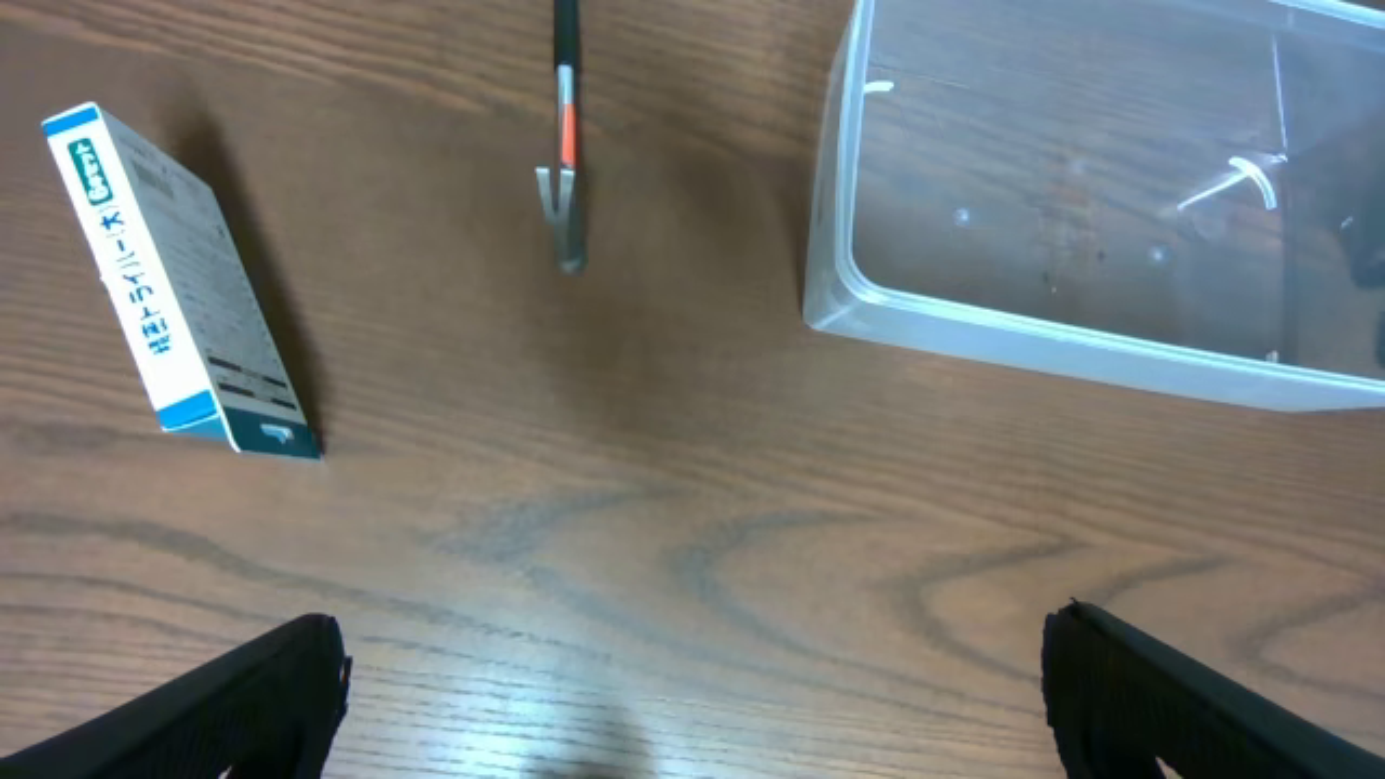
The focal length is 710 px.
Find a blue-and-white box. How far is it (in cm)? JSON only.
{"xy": [213, 375], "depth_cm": 26.2}
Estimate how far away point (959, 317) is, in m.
0.278
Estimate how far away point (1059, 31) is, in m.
0.419
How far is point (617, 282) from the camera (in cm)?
35.8
